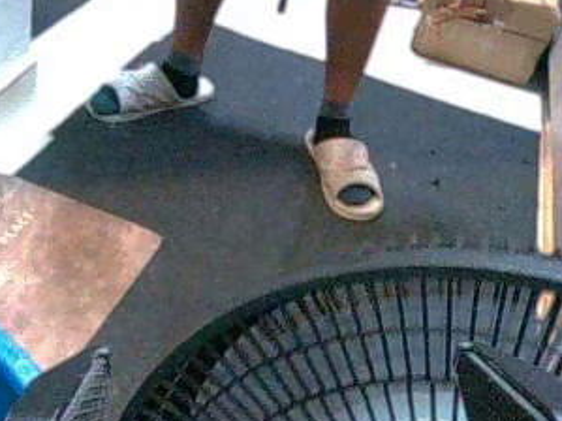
Q1. Please give distance of the surface at column 476, row 19 from the surface at column 158, row 312. Roughly is fine.
A1. 111 cm.

Q2. Can you tell if the surface at column 499, row 277 is closer to the camera than the surface at column 256, row 389? (yes/no)
A2. Yes.

Q3. Tell me the distance from the viewpoint to the surface at column 476, row 19. Roughly is fine.
A3. 181 cm.

Q4. From the camera's viewpoint, is the surface at column 350, row 38 closer in than the surface at column 158, row 312? (yes/no)
A4. No.

Q5. how far away is the surface at column 83, row 314 from the camera in this shot
Roughly is fine.
A5. 103 cm.

Q6. How far apart, point to point, are the surface at column 83, row 314 and the surface at column 499, row 277? Roughly is fine.
A6. 84 cm.

Q7. Is the surface at column 31, row 264 at less than 70 cm from the camera? (yes/no)
A7. No.

